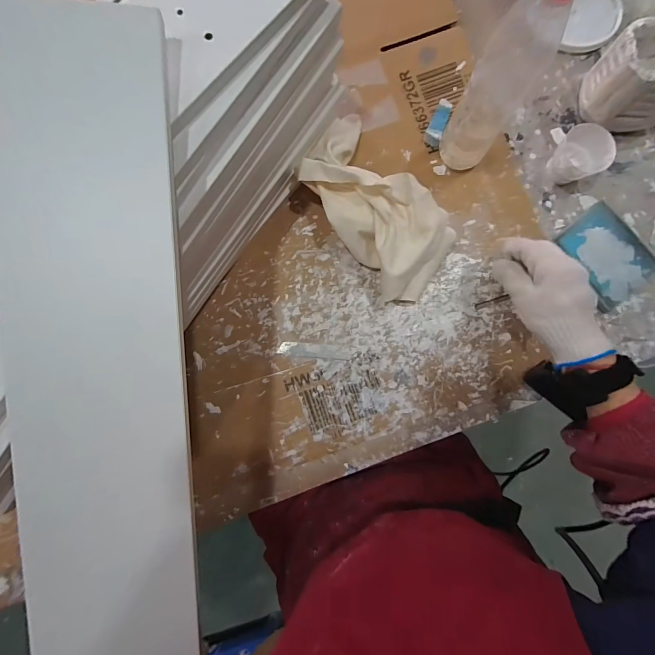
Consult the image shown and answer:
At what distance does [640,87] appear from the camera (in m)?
0.374

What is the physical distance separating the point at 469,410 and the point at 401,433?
0.092 metres

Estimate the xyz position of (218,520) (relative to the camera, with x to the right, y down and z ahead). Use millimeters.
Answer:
(-136, 242, 403)

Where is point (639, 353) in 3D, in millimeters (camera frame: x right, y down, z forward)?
(410, 34, 423)

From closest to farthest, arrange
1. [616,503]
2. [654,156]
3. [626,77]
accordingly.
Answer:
1. [616,503]
2. [626,77]
3. [654,156]

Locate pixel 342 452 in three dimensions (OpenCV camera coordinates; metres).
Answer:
(0.019, 0.160, 0.411)

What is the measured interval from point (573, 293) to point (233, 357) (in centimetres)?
37.7

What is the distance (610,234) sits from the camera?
417 millimetres

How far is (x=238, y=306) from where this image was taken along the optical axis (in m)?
0.423

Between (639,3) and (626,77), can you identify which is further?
(639,3)

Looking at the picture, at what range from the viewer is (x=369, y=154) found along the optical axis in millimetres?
441

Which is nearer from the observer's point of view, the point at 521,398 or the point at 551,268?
the point at 551,268

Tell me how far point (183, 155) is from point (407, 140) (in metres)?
0.313

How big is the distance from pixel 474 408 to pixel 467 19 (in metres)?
0.538

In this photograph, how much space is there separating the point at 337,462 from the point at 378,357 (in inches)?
5.69

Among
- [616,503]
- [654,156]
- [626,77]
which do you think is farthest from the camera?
[654,156]

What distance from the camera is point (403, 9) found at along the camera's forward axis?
451 mm

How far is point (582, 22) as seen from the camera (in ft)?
1.501

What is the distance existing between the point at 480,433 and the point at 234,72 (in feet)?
4.520

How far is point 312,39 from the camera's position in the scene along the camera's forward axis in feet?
0.993

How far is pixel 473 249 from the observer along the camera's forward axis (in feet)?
1.414

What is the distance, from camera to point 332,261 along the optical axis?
429 mm

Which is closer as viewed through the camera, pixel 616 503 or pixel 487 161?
pixel 616 503
